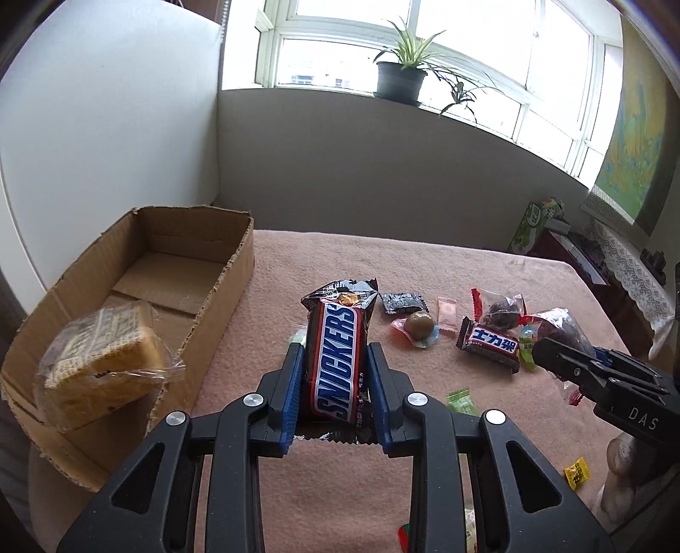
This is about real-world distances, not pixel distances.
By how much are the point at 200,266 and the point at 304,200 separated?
1.797ft

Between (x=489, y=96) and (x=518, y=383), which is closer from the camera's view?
(x=518, y=383)

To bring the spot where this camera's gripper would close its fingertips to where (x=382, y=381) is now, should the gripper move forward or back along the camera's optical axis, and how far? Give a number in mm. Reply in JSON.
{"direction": "back", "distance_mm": 43}

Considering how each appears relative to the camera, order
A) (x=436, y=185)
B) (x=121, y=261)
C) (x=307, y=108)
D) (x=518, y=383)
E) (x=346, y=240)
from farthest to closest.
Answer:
(x=436, y=185) → (x=307, y=108) → (x=346, y=240) → (x=121, y=261) → (x=518, y=383)

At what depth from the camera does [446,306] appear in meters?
0.263

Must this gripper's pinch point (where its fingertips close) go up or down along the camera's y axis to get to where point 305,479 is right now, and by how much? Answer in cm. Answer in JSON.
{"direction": "down", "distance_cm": 8.9}

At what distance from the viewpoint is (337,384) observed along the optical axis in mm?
97

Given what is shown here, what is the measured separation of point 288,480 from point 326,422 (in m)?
0.081

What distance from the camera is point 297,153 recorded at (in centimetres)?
66.0

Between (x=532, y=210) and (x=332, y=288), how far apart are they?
40.42 inches

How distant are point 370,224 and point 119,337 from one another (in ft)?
2.578

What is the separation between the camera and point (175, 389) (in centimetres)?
11.6

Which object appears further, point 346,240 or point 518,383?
point 346,240

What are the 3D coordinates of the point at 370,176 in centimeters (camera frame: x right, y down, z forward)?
(10.5, -30.9, 72.0)

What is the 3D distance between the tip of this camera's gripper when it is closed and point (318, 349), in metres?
0.025

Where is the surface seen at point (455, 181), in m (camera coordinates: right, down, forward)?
(0.387, -0.323, 0.735)

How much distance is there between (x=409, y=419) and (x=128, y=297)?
0.275 m

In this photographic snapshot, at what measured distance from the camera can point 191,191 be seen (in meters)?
0.516

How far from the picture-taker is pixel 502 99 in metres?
1.110

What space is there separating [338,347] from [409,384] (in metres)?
0.034

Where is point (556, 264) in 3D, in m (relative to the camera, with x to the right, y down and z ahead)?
(0.463, -0.037, 0.401)

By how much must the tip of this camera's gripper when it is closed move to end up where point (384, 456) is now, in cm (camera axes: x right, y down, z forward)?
(3.4, 8.3, 1.6)

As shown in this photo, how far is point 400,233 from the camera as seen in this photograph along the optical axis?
33.66 inches

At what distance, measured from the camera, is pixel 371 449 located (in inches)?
5.90

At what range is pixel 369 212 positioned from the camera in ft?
2.609

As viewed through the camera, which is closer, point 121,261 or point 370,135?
point 121,261

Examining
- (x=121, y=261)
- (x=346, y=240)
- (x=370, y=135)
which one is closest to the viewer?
(x=121, y=261)
